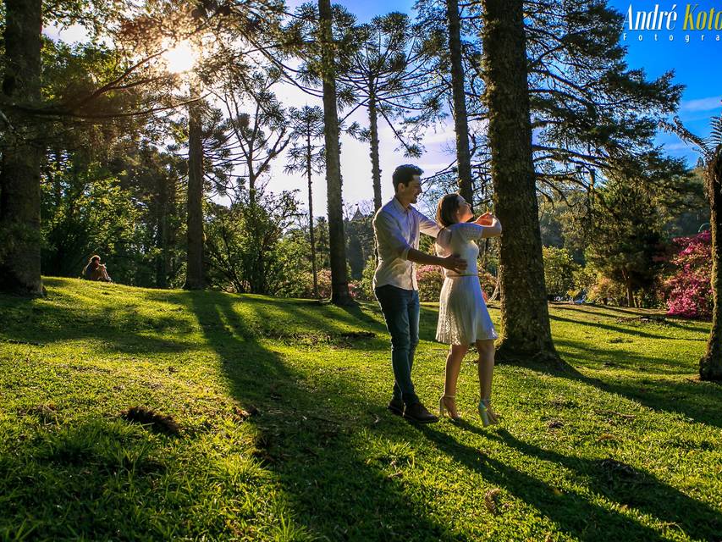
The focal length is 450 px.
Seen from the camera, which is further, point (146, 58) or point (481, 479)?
point (146, 58)

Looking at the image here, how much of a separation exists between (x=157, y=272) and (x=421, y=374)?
2793cm

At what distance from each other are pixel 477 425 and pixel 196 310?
766cm

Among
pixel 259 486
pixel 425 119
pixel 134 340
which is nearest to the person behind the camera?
pixel 259 486

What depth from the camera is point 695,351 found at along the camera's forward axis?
8.26 metres

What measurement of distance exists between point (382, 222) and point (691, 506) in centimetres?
252

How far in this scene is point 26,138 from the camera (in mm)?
3868

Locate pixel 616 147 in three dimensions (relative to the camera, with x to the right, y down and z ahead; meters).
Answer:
(6.37, -3.07, 11.25)

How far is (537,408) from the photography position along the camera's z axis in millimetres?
4208

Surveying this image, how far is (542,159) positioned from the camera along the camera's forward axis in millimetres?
12885

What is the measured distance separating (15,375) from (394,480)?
2983mm

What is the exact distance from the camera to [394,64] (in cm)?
1663

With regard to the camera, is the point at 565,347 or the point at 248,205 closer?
the point at 565,347

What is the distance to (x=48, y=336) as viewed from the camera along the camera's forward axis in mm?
6201

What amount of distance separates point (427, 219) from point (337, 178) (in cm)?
915

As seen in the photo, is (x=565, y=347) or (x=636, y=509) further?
(x=565, y=347)

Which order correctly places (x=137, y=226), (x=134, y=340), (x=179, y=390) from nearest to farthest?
(x=179, y=390), (x=134, y=340), (x=137, y=226)

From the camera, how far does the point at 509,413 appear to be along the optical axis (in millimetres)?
4024

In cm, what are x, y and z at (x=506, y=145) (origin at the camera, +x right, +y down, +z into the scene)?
(207, -178, 642)

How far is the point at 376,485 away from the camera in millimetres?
2454

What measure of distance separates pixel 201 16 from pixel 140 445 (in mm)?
3970

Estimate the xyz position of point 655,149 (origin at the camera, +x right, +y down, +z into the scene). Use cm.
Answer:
(741, -306, 1136)

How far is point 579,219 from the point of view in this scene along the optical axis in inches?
477
